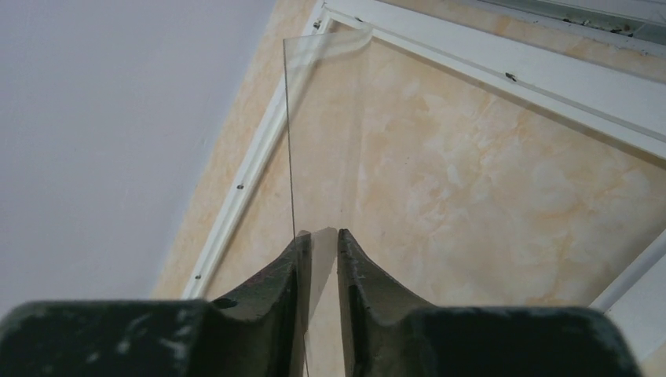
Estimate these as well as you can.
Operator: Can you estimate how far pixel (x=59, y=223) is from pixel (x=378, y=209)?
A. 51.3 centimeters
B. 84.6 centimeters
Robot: A
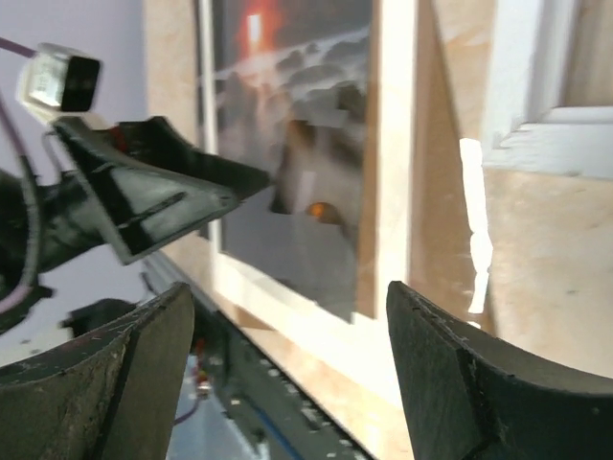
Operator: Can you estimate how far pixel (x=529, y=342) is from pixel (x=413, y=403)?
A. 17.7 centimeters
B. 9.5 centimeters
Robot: B
